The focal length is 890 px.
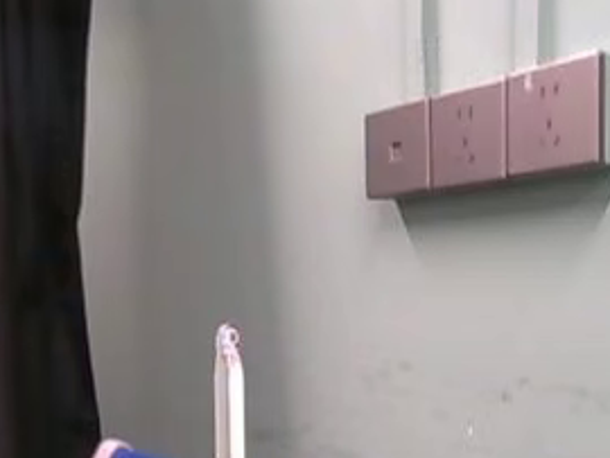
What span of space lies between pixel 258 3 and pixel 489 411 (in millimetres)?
600

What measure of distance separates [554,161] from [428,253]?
0.190 metres

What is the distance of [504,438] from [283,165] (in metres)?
0.442

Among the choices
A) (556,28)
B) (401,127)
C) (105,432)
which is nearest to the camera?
(556,28)

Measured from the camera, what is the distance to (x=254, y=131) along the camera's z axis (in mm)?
1167

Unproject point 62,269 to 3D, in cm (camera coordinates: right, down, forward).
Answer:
(-32.1, 5.2, 115.2)

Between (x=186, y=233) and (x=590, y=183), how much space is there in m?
0.638

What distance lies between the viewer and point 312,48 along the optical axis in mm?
1080

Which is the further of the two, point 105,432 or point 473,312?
point 105,432

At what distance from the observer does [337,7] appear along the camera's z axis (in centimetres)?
105.0

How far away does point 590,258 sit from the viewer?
0.783m

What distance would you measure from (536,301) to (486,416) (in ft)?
0.394

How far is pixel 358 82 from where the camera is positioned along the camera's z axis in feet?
3.340

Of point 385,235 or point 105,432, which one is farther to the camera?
point 105,432

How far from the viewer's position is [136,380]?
1.377 metres

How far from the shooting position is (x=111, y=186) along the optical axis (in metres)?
1.465

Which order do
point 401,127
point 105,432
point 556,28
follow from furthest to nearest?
point 105,432 → point 401,127 → point 556,28

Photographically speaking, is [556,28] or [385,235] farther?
[385,235]

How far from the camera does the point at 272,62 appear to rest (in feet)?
3.748

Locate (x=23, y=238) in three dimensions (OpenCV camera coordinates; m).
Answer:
(-0.350, 0.010, 1.084)

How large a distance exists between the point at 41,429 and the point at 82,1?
594 millimetres

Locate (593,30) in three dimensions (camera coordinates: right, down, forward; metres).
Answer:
(0.233, -0.159, 0.800)

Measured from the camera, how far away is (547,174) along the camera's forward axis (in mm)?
794
